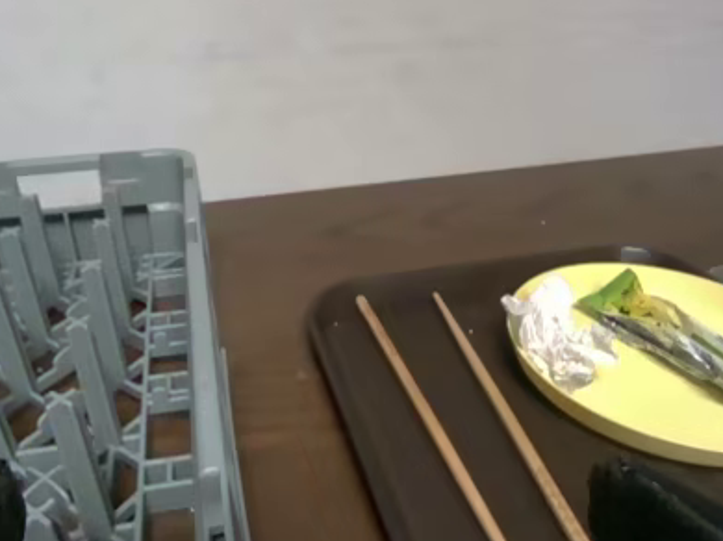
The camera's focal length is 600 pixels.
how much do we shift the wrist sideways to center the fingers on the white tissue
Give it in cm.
16.8 to the right
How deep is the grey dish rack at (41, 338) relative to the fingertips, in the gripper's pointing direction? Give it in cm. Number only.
26.6
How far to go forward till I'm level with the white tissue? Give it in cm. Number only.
25.4
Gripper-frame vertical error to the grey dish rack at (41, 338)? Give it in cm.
13.4 down
